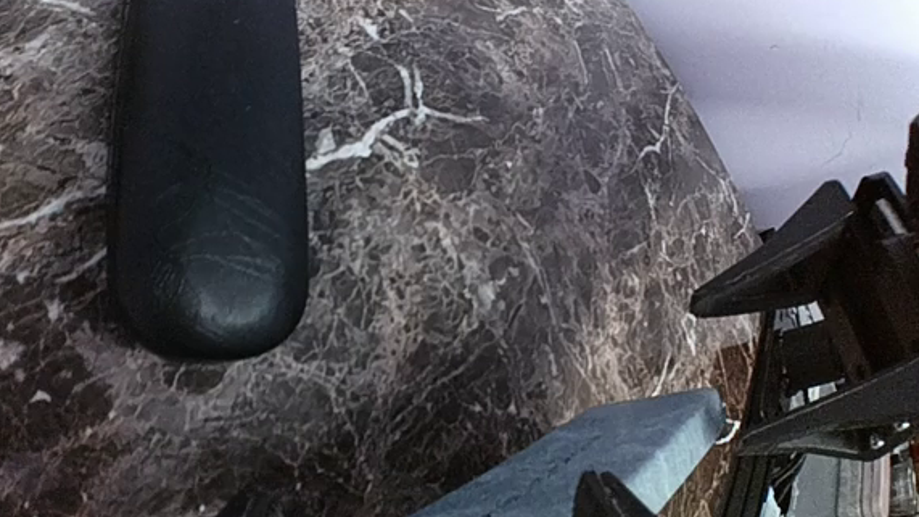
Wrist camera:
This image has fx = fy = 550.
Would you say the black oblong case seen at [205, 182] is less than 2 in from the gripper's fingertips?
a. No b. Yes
a.
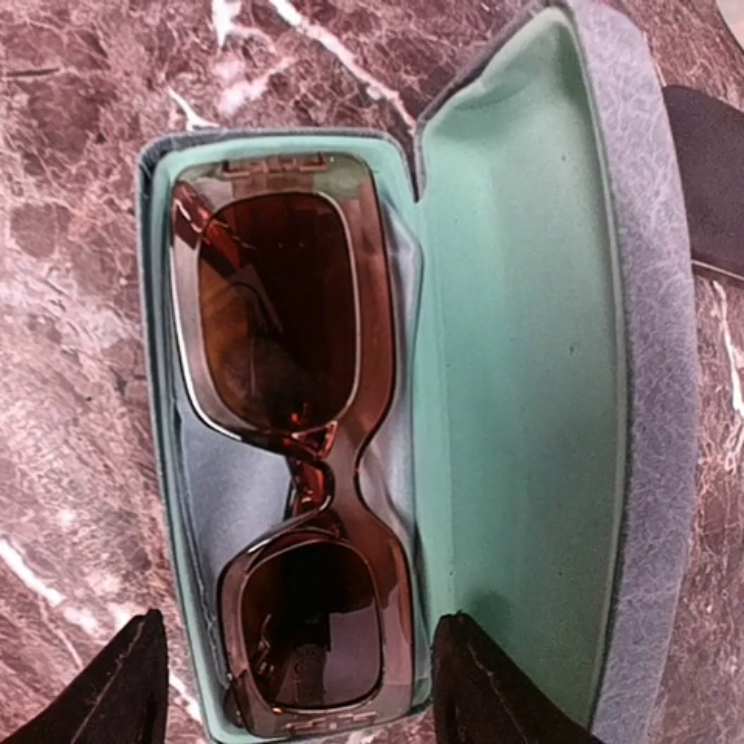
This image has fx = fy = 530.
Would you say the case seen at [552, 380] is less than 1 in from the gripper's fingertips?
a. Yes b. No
b.
